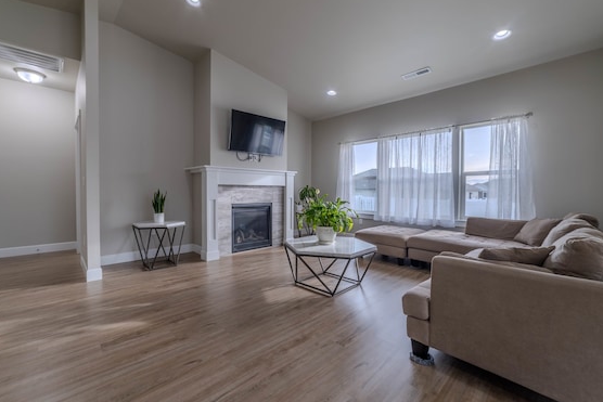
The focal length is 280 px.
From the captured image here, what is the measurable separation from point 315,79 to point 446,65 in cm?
206

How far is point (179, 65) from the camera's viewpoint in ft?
15.2

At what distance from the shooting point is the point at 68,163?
4654 millimetres

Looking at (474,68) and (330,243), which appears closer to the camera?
(330,243)

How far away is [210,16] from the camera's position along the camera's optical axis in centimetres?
361

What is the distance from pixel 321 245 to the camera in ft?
10.6

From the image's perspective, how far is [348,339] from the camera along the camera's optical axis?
2.12 metres

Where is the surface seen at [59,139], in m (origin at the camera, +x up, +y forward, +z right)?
(1.06, 4.54, -4.16)

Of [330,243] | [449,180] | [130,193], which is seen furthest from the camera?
[449,180]

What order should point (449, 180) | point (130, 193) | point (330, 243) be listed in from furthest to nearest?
1. point (449, 180)
2. point (130, 193)
3. point (330, 243)

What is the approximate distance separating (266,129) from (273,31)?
1605 millimetres

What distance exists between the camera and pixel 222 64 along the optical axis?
14.8ft

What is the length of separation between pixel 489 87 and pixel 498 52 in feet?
2.40

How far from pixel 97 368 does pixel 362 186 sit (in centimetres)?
539

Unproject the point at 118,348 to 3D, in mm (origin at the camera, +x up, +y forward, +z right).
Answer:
(-1044, 1907, -1298)

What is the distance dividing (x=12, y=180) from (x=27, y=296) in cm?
263

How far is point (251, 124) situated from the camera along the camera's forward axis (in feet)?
15.6

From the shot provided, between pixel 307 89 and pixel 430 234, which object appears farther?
pixel 307 89

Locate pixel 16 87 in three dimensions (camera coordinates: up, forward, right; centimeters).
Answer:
(179, 414, -449)

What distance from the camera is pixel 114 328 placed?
2169 mm

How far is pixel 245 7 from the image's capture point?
11.2ft

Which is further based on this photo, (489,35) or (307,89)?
(307,89)

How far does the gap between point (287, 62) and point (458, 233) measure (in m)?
3.85
